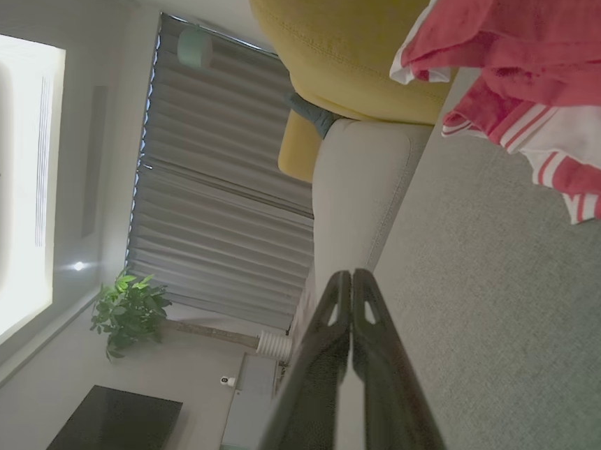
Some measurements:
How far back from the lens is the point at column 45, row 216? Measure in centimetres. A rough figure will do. 303 cm.
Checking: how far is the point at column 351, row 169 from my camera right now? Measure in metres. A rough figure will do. 0.98 m.
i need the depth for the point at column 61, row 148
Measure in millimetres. 3151 mm.
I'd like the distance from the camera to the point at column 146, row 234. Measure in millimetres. 4185 mm.
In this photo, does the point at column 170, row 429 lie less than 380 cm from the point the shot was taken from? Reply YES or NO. YES.
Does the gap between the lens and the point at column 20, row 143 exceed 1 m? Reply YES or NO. YES.
